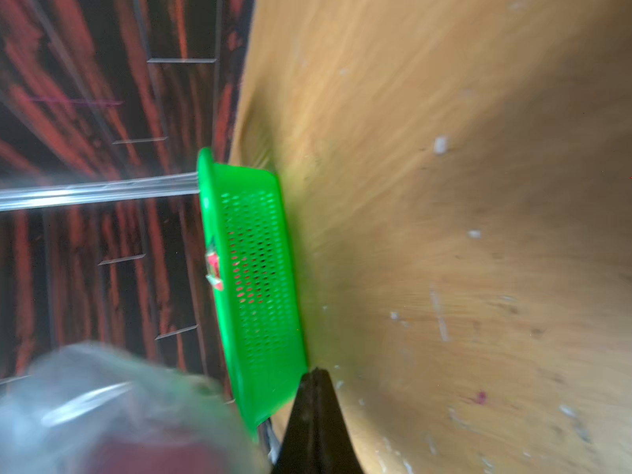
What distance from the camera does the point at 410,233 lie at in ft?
0.542

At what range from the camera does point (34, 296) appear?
66.7 centimetres

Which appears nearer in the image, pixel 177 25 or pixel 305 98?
pixel 305 98

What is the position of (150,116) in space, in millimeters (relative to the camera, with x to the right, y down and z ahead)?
(-358, -243, 556)

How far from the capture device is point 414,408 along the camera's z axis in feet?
0.611

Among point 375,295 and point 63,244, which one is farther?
point 63,244

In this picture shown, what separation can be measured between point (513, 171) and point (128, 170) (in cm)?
87.9

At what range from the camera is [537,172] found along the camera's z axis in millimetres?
103

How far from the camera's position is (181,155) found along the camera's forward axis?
73.7 centimetres

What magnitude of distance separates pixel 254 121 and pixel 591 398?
18.31 inches

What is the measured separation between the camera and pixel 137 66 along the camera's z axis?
0.440m

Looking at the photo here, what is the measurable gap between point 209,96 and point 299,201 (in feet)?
1.307

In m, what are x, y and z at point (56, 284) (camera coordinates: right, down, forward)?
(-0.699, 0.118, 0.690)

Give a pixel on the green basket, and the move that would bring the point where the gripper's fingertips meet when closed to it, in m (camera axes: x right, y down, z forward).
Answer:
(260, 287), offset (-0.070, 0.010, 0.244)

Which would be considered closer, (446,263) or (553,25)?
(553,25)

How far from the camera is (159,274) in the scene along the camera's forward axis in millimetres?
792

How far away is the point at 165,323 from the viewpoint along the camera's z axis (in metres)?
0.771

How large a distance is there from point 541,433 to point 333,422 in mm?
105
